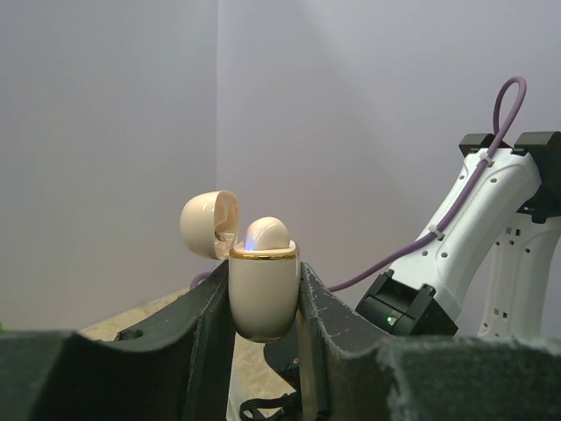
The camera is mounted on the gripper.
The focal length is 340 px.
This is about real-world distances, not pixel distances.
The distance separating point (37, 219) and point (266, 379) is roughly 21 inches.
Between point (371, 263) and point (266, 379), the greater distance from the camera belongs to point (371, 263).
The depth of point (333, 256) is 35 inches.
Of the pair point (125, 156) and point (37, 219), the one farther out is point (125, 156).
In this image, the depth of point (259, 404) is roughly 13 inches.
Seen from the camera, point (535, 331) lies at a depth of 16 inches.
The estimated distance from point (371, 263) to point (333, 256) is 4 inches.
